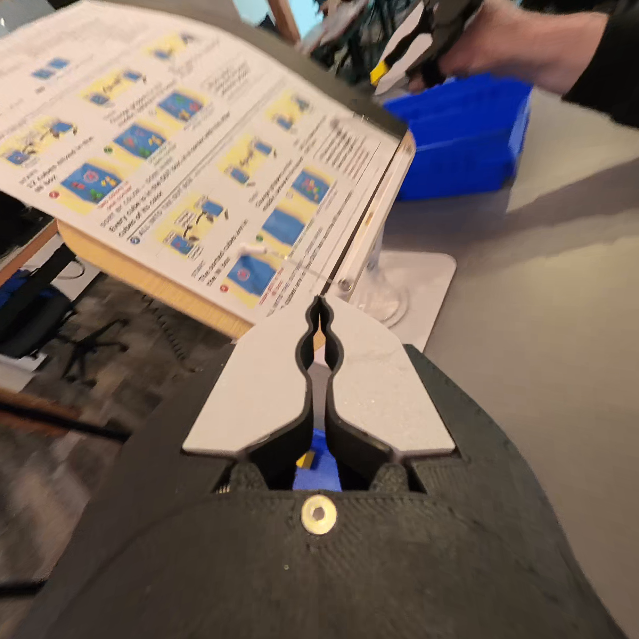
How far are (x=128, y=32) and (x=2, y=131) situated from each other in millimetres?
178

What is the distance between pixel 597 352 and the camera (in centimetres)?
27.9

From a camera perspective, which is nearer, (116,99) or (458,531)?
(458,531)

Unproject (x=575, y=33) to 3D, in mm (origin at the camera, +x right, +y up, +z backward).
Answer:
(290, 325, -317)

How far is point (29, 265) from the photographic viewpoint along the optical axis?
314.5cm

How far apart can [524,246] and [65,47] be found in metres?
0.572

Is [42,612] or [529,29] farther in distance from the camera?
[529,29]

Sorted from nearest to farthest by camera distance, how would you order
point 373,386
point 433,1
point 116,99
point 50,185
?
1. point 373,386
2. point 50,185
3. point 116,99
4. point 433,1

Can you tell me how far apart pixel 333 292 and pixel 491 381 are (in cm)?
21.1

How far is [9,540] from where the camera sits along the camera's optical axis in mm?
1716

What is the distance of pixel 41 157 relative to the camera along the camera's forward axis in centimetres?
22.1

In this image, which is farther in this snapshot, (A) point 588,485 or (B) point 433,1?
(B) point 433,1

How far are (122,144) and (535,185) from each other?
1.755 feet

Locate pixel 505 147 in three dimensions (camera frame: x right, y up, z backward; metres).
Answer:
(0.258, 0.239, -0.388)

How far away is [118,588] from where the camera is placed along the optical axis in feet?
0.134

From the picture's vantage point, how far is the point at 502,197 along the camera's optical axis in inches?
17.37

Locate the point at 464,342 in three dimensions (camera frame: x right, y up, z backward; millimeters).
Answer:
(178, -28, -344)

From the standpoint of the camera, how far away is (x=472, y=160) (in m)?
0.422

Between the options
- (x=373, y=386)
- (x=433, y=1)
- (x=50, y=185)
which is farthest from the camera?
(x=433, y=1)

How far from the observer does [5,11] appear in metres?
4.240

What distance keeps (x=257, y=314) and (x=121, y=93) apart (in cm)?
24.5

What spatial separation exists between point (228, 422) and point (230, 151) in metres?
0.275

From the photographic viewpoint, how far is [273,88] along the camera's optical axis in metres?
0.304
